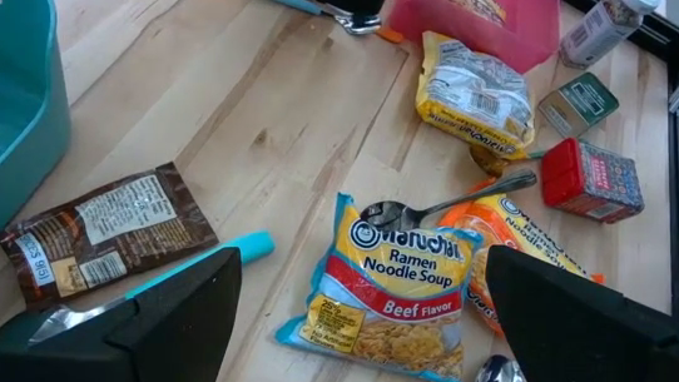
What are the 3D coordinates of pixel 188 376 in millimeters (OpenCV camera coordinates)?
(-29, 35, 76)

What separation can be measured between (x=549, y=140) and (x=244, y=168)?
0.35 meters

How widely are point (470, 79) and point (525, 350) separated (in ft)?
1.22

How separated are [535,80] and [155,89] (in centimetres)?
44.3

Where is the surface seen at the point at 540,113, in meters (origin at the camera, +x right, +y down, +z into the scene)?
(0.241, -0.093, 0.491)

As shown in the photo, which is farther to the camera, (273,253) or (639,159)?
(639,159)

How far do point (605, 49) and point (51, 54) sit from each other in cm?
59.1

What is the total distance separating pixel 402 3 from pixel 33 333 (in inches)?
17.70

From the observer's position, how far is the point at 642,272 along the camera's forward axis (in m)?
0.43

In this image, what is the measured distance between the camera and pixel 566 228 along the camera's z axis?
0.43m

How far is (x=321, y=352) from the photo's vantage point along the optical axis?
0.982 ft

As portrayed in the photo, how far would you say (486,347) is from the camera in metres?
0.34

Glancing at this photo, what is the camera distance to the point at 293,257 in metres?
0.32

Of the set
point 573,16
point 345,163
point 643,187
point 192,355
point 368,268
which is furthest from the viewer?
point 573,16

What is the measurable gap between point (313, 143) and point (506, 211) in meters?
0.19

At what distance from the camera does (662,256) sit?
0.45 meters

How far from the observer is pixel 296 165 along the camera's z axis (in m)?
0.36

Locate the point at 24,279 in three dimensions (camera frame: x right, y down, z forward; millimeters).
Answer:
(-195, 55, 243)

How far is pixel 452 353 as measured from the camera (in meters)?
0.30

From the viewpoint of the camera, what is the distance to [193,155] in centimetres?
33.4

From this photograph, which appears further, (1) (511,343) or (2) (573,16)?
(2) (573,16)

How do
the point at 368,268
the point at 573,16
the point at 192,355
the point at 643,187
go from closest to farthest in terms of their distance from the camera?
the point at 192,355 → the point at 368,268 → the point at 643,187 → the point at 573,16

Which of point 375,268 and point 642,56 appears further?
point 642,56
